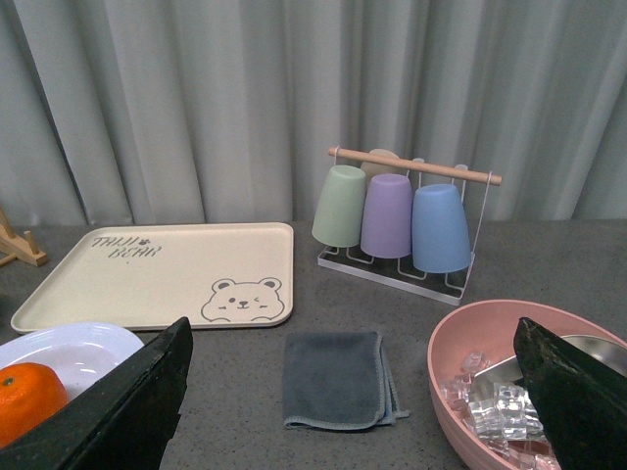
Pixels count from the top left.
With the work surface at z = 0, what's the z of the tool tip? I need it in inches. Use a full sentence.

The tool tip's height over the work surface is 11.6 inches.

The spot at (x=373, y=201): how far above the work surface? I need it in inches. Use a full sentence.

The spot at (x=373, y=201) is 5.3 inches above the work surface.

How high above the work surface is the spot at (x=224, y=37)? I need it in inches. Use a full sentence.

Relative to the work surface, the height of the spot at (x=224, y=37) is 13.2 inches.

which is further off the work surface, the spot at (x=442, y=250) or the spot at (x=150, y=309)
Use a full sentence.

The one that's higher is the spot at (x=442, y=250).

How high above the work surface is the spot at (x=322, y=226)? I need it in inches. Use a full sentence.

Measured up from the work surface, the spot at (x=322, y=226) is at 3.3 inches.

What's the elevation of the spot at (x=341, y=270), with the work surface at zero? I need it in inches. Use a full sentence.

Relative to the work surface, the height of the spot at (x=341, y=270) is 0.0 inches.

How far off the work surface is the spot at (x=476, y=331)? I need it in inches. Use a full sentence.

Measured up from the work surface, the spot at (x=476, y=331) is at 2.6 inches.

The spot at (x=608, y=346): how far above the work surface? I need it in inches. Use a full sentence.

The spot at (x=608, y=346) is 4.3 inches above the work surface.

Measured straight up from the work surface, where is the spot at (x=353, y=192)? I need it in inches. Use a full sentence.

Relative to the work surface, the height of the spot at (x=353, y=192) is 5.6 inches.

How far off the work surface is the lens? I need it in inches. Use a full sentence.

The camera is 14.3 inches above the work surface.

